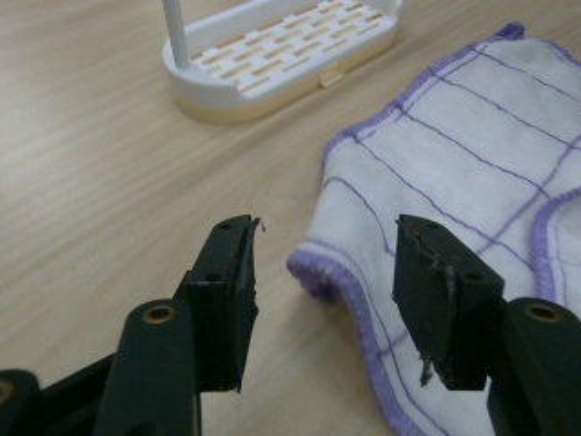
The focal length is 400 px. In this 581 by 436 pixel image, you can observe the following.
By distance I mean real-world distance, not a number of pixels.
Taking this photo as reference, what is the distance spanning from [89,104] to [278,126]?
108 mm

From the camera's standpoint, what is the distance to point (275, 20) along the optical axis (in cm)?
25.5

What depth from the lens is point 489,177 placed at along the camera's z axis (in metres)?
0.196

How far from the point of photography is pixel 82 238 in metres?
0.171

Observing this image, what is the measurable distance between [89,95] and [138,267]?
123 millimetres

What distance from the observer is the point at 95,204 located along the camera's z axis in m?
0.182

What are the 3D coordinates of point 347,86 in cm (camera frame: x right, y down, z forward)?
(3.5, -7.9, 23.7)

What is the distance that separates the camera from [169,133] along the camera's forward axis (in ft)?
0.688

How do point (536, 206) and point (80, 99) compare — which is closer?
point (536, 206)

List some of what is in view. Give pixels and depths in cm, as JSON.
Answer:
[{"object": "cloth", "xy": [491, 164], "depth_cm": 20.2}, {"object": "rack", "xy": [271, 53], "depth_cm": 23.4}]

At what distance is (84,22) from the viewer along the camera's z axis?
27.2 cm

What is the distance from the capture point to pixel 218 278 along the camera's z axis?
75 millimetres

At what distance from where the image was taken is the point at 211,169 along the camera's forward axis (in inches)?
7.70

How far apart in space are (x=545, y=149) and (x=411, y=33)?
12.5cm

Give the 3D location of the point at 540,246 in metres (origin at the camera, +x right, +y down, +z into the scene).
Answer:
(0.110, 0.012, 0.171)

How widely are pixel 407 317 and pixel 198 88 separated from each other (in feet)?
0.509

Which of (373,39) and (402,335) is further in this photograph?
(373,39)

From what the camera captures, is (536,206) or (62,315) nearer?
(62,315)
